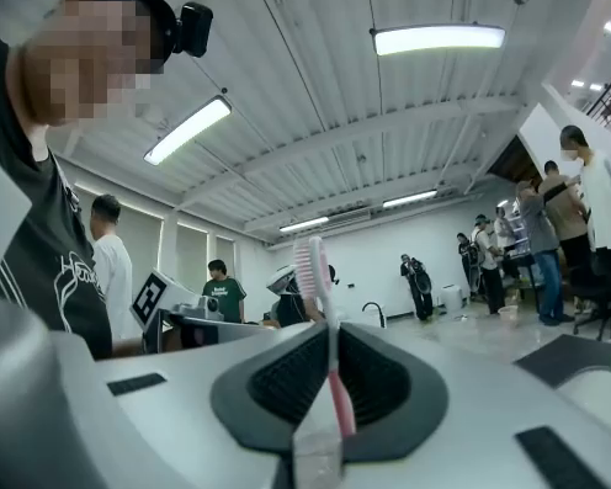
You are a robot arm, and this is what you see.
**Find the distance between the spot at pixel (457, 81) and the camera. Use a full sentence.**
The range from the camera to the spot at pixel (457, 81) is 1.18 meters.

**How much greater is the camera distance to the spot at pixel (477, 211) than to the spot at pixel (478, 139)? Use a full sentence.**
The difference in camera distance, the spot at pixel (477, 211) minus the spot at pixel (478, 139), is 1.33 meters.

**In the actual world, the spot at pixel (430, 222) is how far from the spot at pixel (457, 81)? Use a full sentence.**
Measured point to point, the spot at pixel (430, 222) and the spot at pixel (457, 81) are 3.19 meters apart.

**Between the spot at pixel (444, 160) and the spot at pixel (477, 211), what's the distance? Use a full sentence.**
The distance from the spot at pixel (444, 160) to the spot at pixel (477, 211) is 1.94 meters.

**Which of these is closer to the viewer: the spot at pixel (444, 160) or the spot at pixel (176, 117)? Use a full sentence.**
The nearer to the camera, of the spot at pixel (444, 160) and the spot at pixel (176, 117), is the spot at pixel (176, 117).

**Distance of the spot at pixel (255, 256) from the lens? Use a full sentence.**
Seen from the camera, the spot at pixel (255, 256) lies at a depth of 4.66 meters.

**how far is the spot at pixel (176, 117) from the spot at pixel (478, 139) in real life
Use a full sentence.**
The 3D distance between the spot at pixel (478, 139) and the spot at pixel (176, 117) comes to 4.27 meters.

**Give the depth of the spot at pixel (430, 222) relative to the camera. Use a full sentence.**
The spot at pixel (430, 222) lies at roughly 3.77 meters from the camera.

